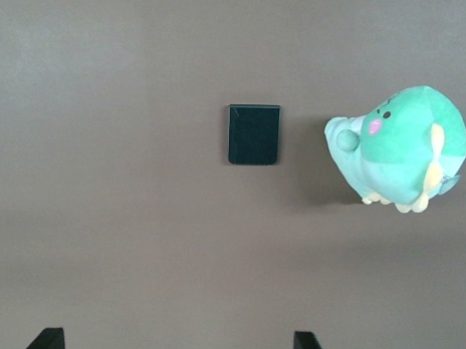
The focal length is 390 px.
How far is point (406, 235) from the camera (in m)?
0.594
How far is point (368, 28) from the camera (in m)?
0.525
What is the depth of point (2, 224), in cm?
60.6
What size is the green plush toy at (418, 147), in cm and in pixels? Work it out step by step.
True span: about 16.1 cm
Opposite edges: (345, 177), (465, 129)
Apparent span = sqrt((465 - 345)^2 + (177 - 129)^2) = 129 px
